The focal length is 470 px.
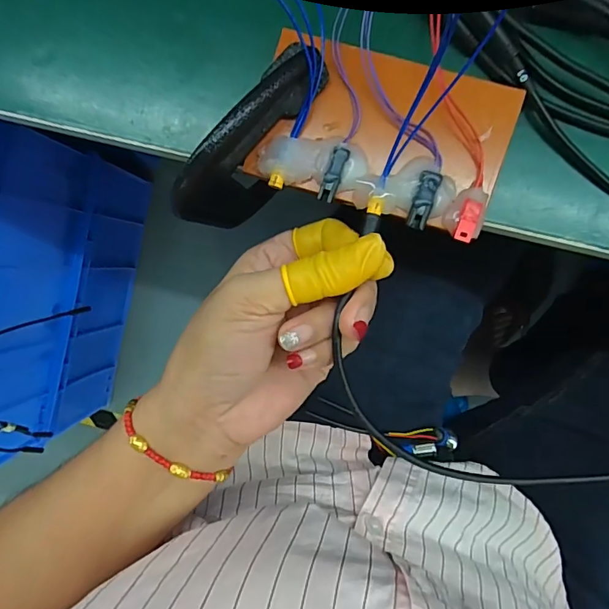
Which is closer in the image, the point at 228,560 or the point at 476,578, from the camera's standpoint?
the point at 228,560

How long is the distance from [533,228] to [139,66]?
0.709ft

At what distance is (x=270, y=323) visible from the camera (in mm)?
214

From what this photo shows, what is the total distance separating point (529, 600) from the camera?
301mm

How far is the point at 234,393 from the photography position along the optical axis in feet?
0.73

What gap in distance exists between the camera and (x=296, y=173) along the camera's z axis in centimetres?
22.7

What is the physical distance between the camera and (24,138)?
0.62 metres

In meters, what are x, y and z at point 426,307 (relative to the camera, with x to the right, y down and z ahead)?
(0.092, 0.003, 0.356)

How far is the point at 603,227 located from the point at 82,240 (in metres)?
0.77

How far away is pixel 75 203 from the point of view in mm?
755

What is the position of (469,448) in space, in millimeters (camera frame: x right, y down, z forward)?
(152, 133, 435)

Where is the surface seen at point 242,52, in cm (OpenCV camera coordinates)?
(-3.2, -13.0, 24.2)

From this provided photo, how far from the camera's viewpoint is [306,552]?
218 mm

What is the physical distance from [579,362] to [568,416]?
67 mm

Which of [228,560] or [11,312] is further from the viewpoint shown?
[11,312]

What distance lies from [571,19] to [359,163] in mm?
124

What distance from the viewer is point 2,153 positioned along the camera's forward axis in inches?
23.13

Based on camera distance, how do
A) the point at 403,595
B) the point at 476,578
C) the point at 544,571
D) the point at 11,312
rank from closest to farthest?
the point at 403,595 → the point at 476,578 → the point at 544,571 → the point at 11,312

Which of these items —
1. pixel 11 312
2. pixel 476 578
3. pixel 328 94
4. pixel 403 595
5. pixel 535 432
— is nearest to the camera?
pixel 403 595

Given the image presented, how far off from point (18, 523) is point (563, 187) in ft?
1.11

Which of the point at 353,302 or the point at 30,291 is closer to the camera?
the point at 353,302

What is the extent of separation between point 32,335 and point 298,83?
0.67 meters

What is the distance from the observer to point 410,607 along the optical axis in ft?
0.65
